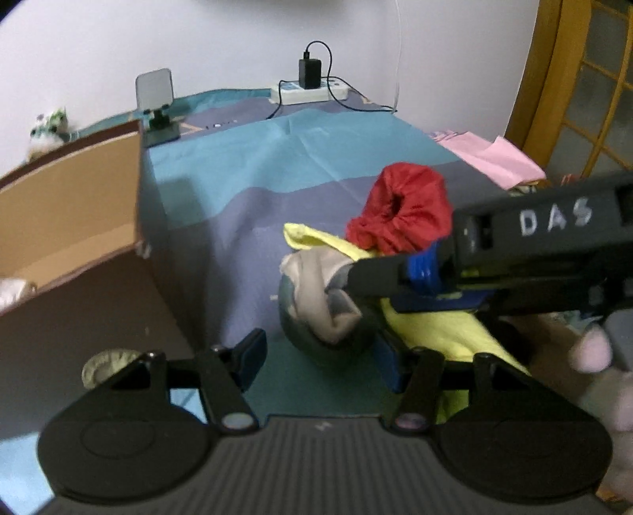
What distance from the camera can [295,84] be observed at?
1.837 feet

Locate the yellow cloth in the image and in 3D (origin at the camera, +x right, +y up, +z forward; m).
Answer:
[448,328], at (0.063, -0.034, 0.140)

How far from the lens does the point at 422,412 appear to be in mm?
61

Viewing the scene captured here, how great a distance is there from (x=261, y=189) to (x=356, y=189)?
0.356ft

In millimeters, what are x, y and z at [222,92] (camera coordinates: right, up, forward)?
(-227, 372, 537)

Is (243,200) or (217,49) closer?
(243,200)

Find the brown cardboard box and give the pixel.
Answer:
[71, 221]

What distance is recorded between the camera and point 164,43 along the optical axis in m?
0.396

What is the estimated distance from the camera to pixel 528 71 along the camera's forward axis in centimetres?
83.2

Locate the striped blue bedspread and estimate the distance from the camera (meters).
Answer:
(328, 159), 0.376 meters

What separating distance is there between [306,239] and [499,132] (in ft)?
4.297

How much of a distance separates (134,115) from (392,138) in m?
0.527

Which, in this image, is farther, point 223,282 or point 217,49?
point 217,49

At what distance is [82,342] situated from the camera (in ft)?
0.318

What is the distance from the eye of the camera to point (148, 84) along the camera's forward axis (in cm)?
37.6

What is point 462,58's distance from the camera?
711mm

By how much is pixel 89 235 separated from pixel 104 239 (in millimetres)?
25

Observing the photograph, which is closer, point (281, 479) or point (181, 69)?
point (281, 479)

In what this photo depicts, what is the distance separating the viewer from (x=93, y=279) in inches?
3.41

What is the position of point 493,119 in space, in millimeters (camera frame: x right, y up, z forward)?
(705, 603, 985)
